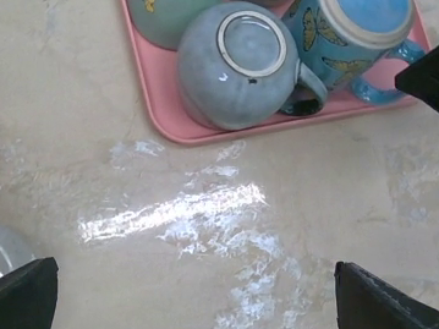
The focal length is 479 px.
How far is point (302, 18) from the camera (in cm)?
36.7
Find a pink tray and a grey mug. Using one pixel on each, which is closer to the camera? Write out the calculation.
Pink tray: at (137, 54), depth: about 40.7 cm
Grey mug: at (243, 60), depth: about 34.5 cm
Depths: 34.5 < 40.7
Closer: grey mug
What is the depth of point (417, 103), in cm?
49.3
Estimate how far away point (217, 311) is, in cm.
39.8
